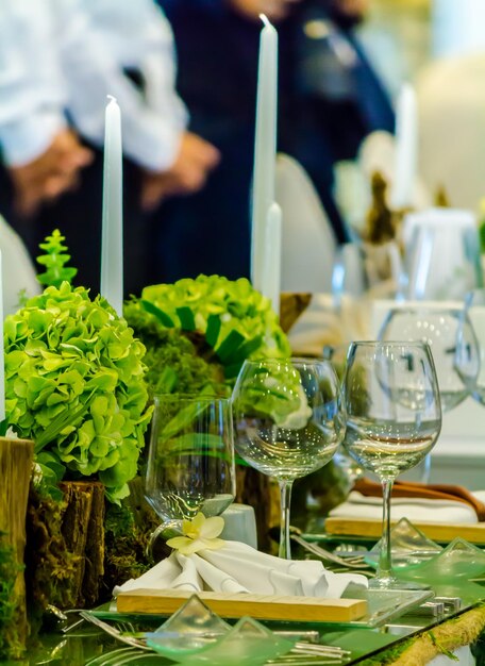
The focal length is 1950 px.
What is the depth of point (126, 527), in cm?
160.1
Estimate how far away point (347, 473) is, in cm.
212.0
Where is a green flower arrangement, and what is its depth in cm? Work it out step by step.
Pixel: (203, 331)
Endpoints: (139, 335), (280, 327)
Span in pixels = √((280 - 139)² + (335 - 327)²) = 141 px
Physical span ≈ 14.0 cm
Depth = focal length × physical span / span in pixels = 1950 × 14.0 / 141 = 193.6 cm
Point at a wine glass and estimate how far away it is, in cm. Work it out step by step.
Pixel: (389, 420)
Endpoints: (385, 588), (391, 342)
Span in pixels = √((391 - 385)² + (588 - 342)²) = 246 px
Physical span ≈ 21.4 cm
Depth = focal length × physical span / span in pixels = 1950 × 21.4 / 246 = 169.6 cm
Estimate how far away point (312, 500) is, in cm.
209.2
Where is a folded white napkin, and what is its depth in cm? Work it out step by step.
Pixel: (244, 573)
Endpoints: (118, 586), (365, 578)
Span in pixels = √((365 - 118)² + (586 - 578)²) = 247 px
Physical span ≈ 19.2 cm
Depth = focal length × physical span / span in pixels = 1950 × 19.2 / 247 = 151.6 cm
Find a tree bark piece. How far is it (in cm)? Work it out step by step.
Pixel: (94, 549)
Endpoints: (89, 605), (99, 483)
Span in pixels = √((99 - 89)² + (605 - 483)²) = 122 px
Physical span ≈ 9.6 cm
Depth = focal length × physical span / span in pixels = 1950 × 9.6 / 122 = 153.4 cm
